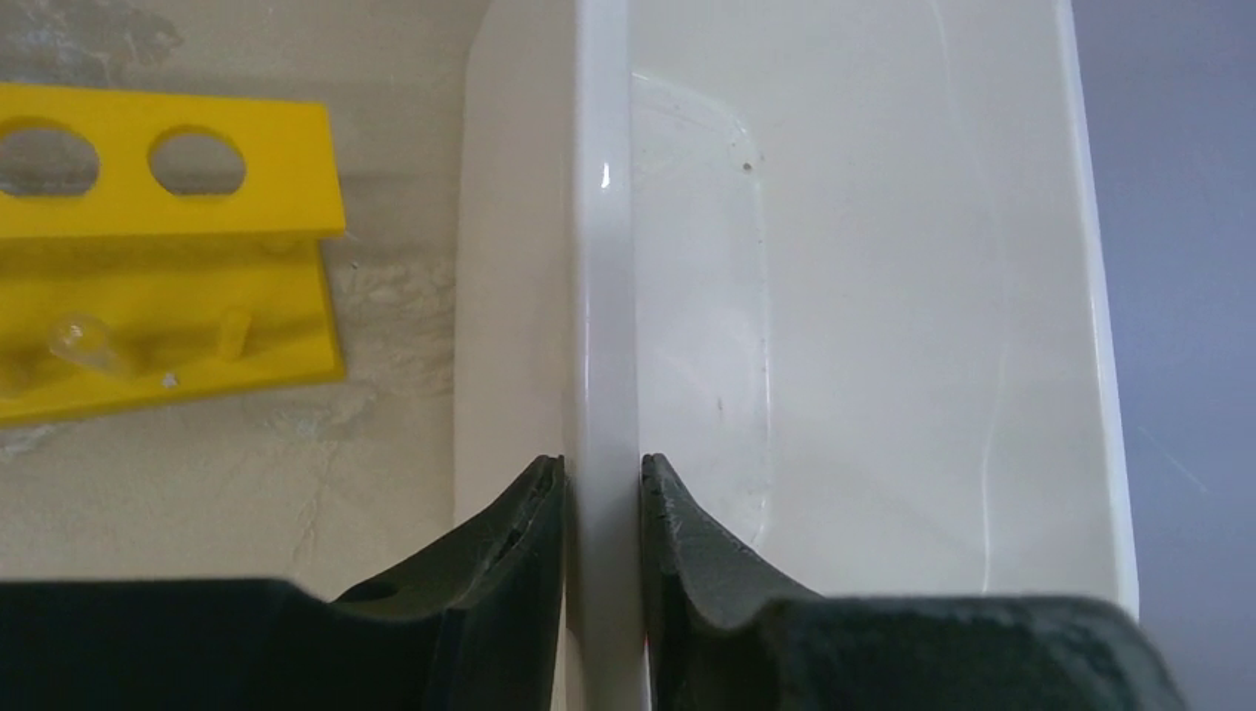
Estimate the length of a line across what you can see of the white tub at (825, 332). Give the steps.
Real span ≈ 25.4 cm
Opposite edges: (457, 365), (1103, 295)
Span in the image = √((1103 − 457)² + (365 − 295)²) = 650 px
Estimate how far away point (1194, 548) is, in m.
0.457
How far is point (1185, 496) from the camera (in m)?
0.455
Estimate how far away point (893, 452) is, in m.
0.312
